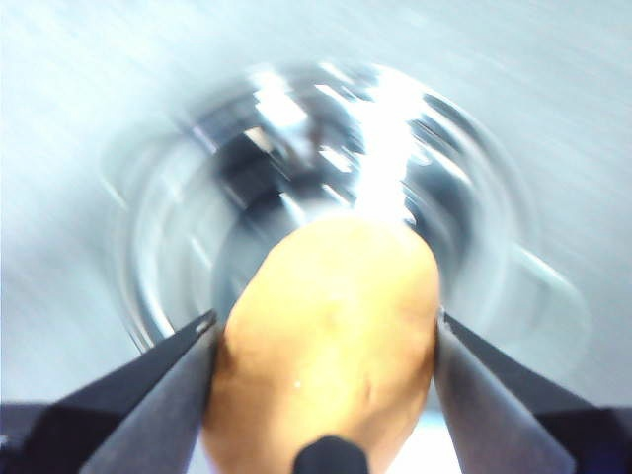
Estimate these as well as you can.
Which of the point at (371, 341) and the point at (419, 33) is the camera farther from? the point at (419, 33)
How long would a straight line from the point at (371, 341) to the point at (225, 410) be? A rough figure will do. roughly 4 cm
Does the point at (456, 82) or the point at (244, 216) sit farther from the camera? the point at (456, 82)
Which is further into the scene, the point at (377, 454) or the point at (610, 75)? the point at (610, 75)
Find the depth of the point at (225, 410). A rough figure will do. roughly 11 cm
